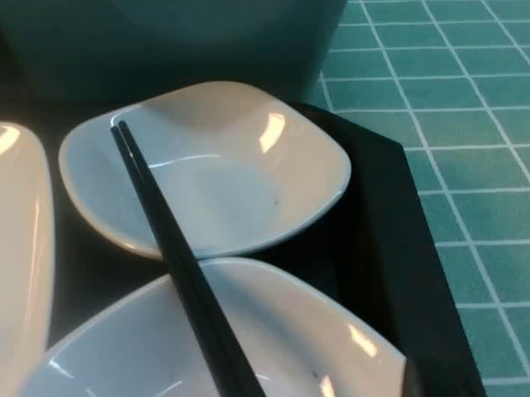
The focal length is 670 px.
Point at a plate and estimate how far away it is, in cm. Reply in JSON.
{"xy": [248, 166], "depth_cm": 34.5}
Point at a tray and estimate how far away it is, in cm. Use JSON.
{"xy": [361, 255], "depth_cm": 27.7}
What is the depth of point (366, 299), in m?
0.263
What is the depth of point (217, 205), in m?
0.322
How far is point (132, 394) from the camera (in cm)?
24.5
